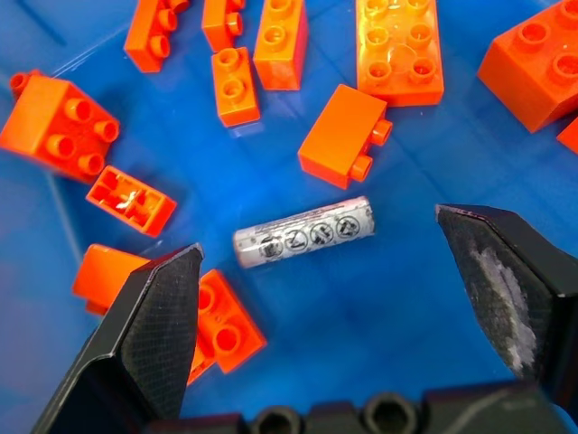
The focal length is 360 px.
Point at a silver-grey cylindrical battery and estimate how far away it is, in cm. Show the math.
Position in the image: (303, 231)
Edges: (235, 251), (372, 214)
Span in pixels = √((372 - 235)² + (251 - 214)²) = 142 px
Actual span ≈ 5.0 cm
Depth = focal length · actual span / span in pixels = 360 · 5.0 / 142 = 12.7 cm
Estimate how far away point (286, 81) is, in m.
0.147
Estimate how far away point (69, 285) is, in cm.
13.9
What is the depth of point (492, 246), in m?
0.074
